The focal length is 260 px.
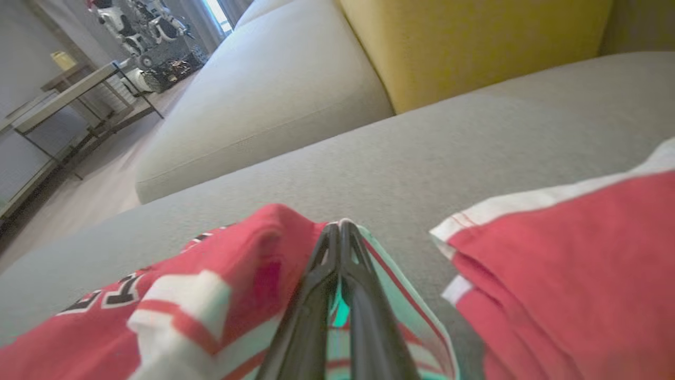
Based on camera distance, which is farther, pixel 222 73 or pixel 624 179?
pixel 222 73

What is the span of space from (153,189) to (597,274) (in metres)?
0.630

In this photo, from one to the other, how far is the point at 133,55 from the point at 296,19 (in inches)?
116.00

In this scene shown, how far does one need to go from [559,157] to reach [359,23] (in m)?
0.500

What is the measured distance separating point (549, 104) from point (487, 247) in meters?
0.212

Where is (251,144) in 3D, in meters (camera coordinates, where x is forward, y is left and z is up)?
(0.467, 0.155, 0.118)

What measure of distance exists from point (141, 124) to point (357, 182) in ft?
8.622

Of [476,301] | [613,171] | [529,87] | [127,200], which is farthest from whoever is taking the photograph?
[127,200]

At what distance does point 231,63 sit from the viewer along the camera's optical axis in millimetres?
757

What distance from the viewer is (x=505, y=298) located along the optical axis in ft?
0.260

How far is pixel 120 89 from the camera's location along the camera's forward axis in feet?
8.648

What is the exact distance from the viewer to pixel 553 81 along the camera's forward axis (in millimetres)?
254

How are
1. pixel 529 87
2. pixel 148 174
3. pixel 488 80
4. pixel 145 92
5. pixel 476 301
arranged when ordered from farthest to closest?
pixel 145 92, pixel 148 174, pixel 488 80, pixel 529 87, pixel 476 301

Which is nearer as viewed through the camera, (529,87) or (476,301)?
(476,301)

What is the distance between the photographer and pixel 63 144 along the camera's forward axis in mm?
1927

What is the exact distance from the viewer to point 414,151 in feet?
0.750

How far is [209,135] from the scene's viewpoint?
1.622 feet

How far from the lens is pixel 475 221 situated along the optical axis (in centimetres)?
11.6

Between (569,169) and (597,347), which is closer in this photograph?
(597,347)

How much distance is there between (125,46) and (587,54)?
3.809 meters

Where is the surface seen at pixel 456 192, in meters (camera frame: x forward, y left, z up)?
(0.182, -0.083, 0.012)

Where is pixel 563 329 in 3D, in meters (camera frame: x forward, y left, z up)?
(0.065, -0.059, -0.031)

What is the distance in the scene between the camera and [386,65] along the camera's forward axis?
417 mm
